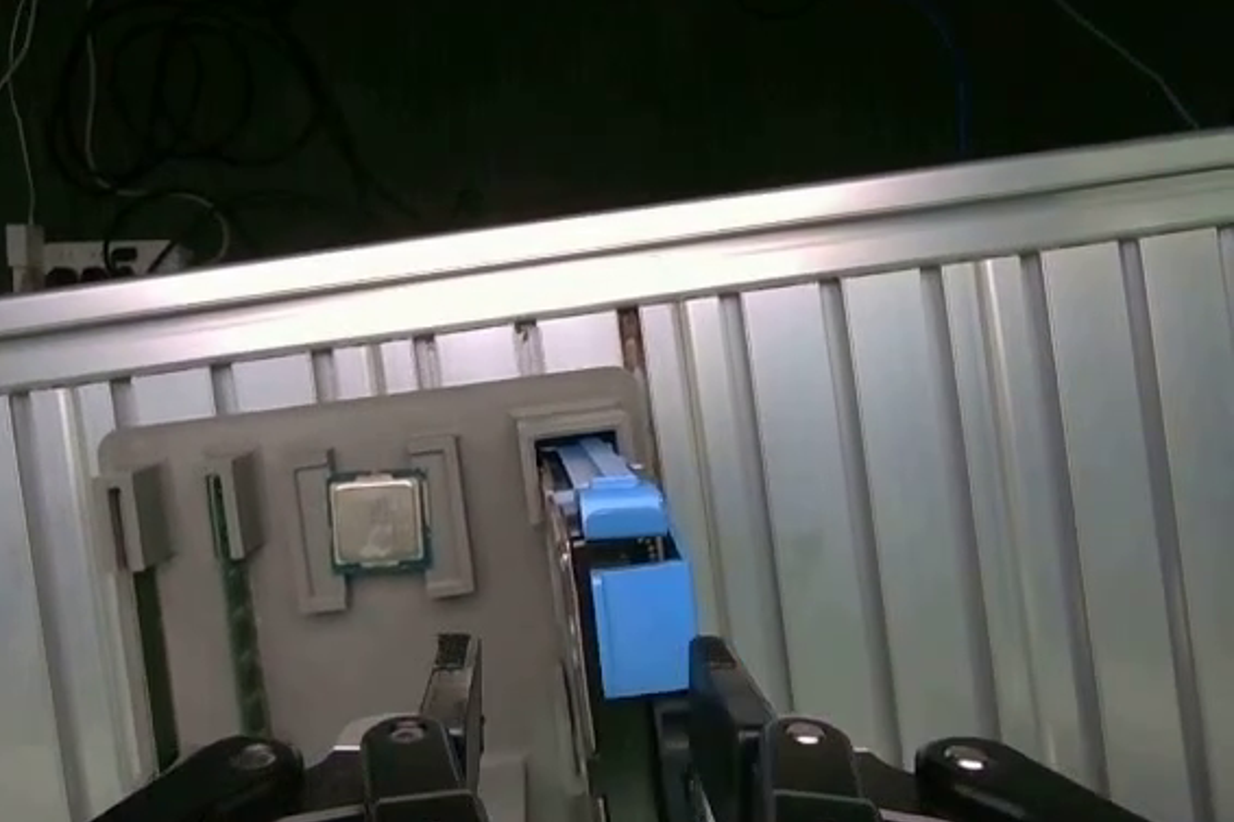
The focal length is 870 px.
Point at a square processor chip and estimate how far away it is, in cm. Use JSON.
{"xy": [378, 517], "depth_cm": 31.5}
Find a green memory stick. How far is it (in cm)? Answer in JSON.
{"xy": [243, 607], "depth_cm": 31.5}
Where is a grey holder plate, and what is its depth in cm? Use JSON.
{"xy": [491, 432], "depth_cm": 32.7}
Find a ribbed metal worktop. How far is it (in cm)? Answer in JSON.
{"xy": [929, 458], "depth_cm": 33.6}
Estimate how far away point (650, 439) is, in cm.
33.9
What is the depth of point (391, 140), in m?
1.17
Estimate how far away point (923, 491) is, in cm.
33.6
